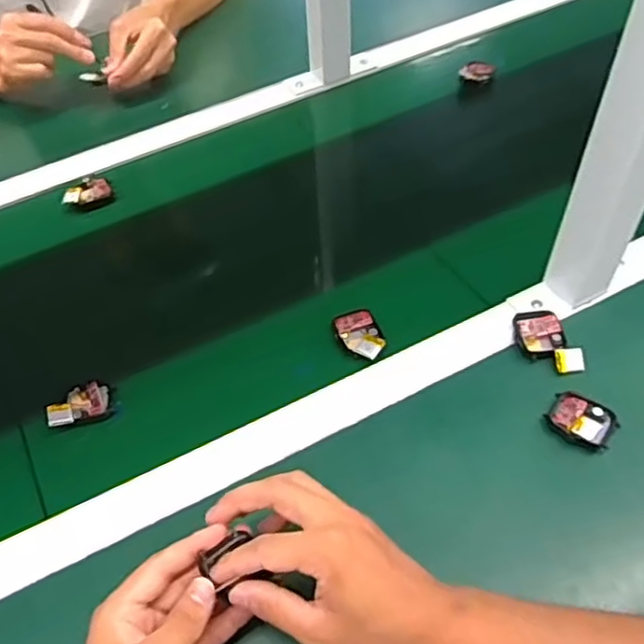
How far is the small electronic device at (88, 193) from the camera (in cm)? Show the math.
Endpoints: (62, 203), (111, 184)
Real size ≈ 5.9 cm
Size in pixels = √((111 − 62)² + (203 − 184)²) = 53 px
Focal length ≈ 650 px
Depth = focal length × real size / size in pixels = 650 × 5.9 / 53 = 72.4 cm
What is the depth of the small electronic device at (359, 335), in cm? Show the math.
Endpoints: (348, 312), (373, 361)
Real size ≈ 4.8 cm
Size in pixels = √((373 − 348)² + (361 − 312)²) = 55 px
Depth = focal length × real size / size in pixels = 650 × 4.8 / 55 = 56.7 cm
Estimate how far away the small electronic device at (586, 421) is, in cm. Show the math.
Endpoints: (551, 405), (611, 437)
Real size ≈ 5.2 cm
Size in pixels = √((611 − 551)² + (437 − 405)²) = 68 px
Depth = focal length × real size / size in pixels = 650 × 5.2 / 68 = 49.7 cm
